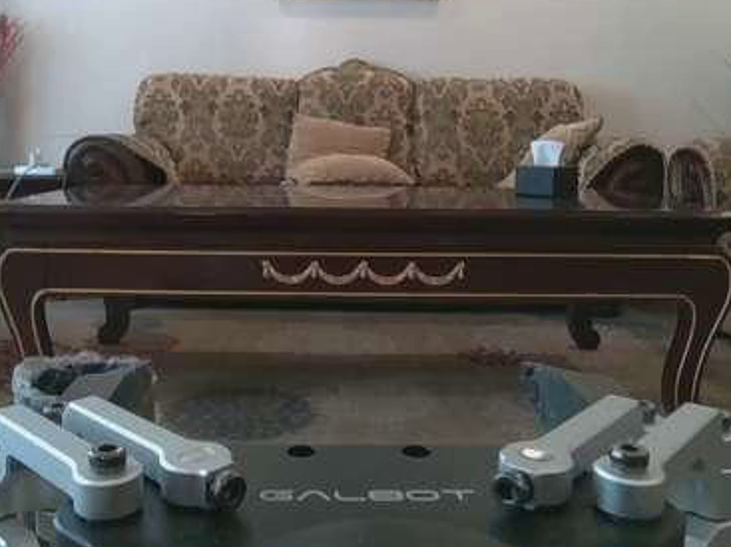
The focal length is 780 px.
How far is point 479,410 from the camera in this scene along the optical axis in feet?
6.577

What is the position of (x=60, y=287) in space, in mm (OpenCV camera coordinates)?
(-699, 33, 1747)

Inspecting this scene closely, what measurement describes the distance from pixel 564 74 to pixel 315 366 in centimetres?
229.1

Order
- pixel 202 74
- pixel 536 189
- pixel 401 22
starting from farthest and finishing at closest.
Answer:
pixel 401 22 > pixel 202 74 > pixel 536 189

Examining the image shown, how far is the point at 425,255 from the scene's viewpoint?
1.792m

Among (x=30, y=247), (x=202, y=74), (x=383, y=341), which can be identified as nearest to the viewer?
(x=30, y=247)

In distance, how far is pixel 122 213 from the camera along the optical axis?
1700mm

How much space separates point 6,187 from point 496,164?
209.5cm

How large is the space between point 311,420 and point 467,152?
6.507 feet

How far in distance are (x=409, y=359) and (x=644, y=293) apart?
0.805m

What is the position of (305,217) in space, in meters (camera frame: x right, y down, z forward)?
(-0.135, -0.126, 1.734)

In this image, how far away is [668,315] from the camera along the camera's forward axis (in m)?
2.860

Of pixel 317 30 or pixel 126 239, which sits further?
pixel 317 30

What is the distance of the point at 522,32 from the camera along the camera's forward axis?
3.827 m

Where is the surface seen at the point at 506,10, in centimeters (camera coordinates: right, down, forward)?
(69.4, -129.8, 380.5)

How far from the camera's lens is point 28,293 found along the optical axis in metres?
1.751

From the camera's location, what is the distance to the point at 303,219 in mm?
1737

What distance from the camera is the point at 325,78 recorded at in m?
3.592

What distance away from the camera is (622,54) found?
387.1 centimetres

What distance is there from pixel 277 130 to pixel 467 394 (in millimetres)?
1837

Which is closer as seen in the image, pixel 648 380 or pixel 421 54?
pixel 648 380

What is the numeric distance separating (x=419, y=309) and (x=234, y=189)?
1077 millimetres
